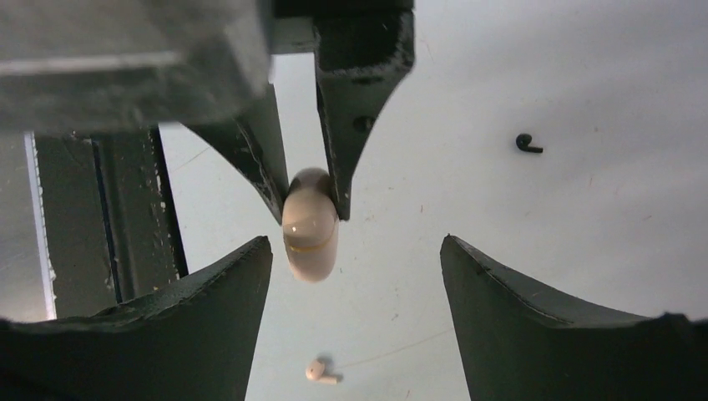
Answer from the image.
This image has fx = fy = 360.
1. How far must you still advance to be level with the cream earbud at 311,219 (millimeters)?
It's 8 millimeters.
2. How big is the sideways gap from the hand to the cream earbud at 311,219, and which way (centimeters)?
Roughly 1.9 centimeters left.
